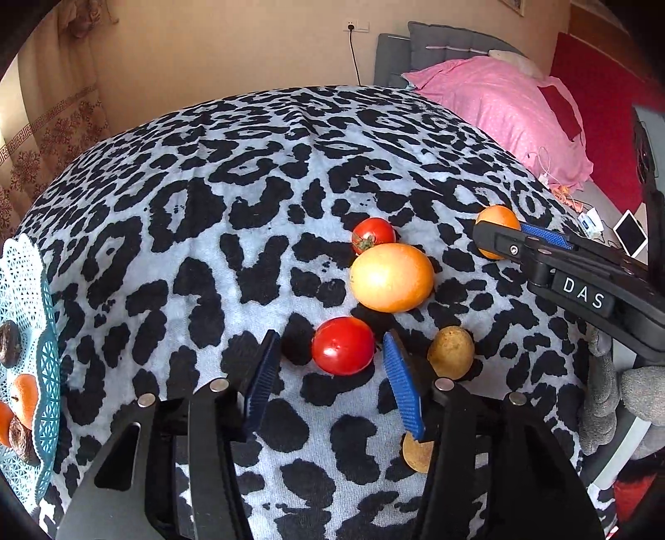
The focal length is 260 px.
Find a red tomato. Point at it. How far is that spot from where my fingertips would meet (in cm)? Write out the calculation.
Where the fingertips would meet: at (329, 339), depth ≈ 13.1 cm
Red tomato: at (343, 344), depth ≈ 10.8 cm
Forward = object depth - fingertip depth = 10.8 - 13.1 = -2.3 cm
Right of the fingertips ≈ 0.6 cm
Down from the fingertips ≈ -0.4 cm
Straight-line distance = √(forward² + right² + down²) = √((-2.3)² + 0.6² + (-0.4)²) = 2.4 cm
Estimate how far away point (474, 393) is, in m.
0.114
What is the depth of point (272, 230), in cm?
16.9
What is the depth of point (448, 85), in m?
0.992
